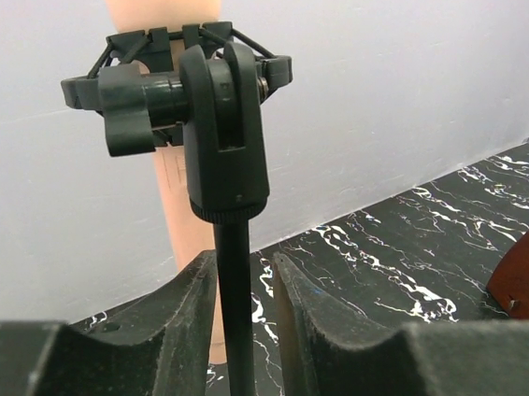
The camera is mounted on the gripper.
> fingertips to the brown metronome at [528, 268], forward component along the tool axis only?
Around 12.1 centimeters.
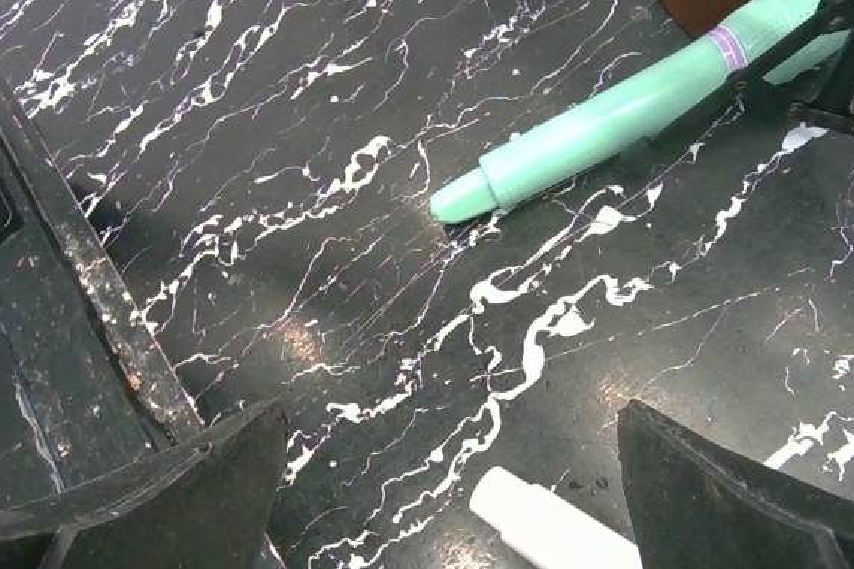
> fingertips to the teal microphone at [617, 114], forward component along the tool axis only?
Around 20.3 centimeters.
